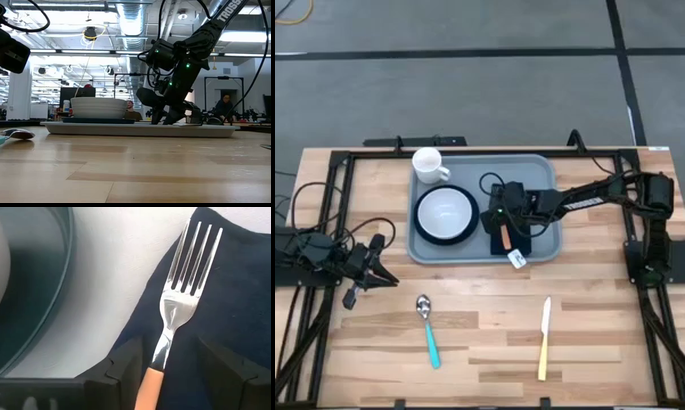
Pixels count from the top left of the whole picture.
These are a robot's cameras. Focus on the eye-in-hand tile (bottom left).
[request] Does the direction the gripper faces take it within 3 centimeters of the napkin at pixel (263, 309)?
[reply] nope
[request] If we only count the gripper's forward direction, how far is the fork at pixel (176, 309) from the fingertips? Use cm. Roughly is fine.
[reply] Around 1 centimeter to go.
